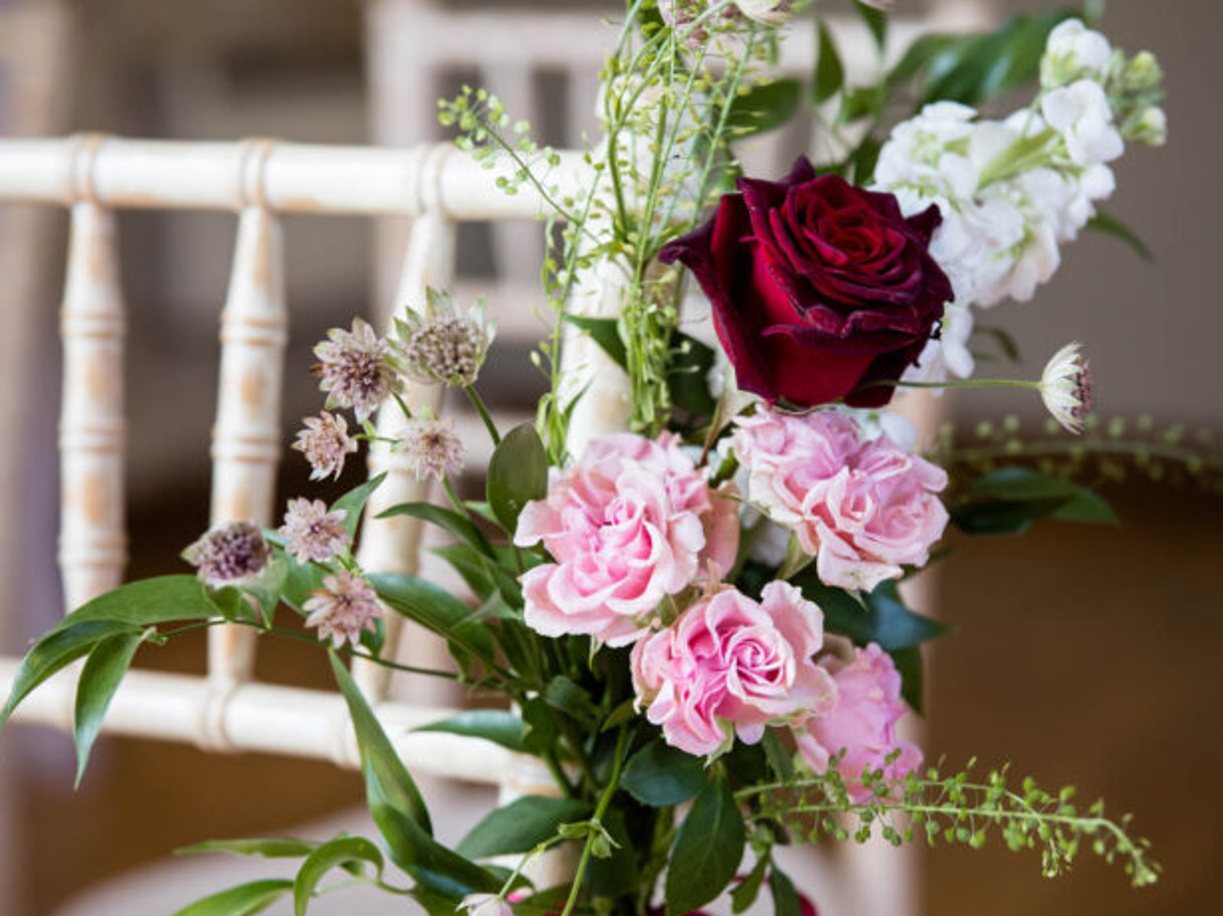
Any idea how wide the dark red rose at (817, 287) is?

6.2 cm

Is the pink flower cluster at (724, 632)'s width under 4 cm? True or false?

False

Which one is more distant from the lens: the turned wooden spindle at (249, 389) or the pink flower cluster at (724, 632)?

The turned wooden spindle

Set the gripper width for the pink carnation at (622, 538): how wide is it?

5.6 cm

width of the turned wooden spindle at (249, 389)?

1.8 cm

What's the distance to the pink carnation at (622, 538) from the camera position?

76.2 cm

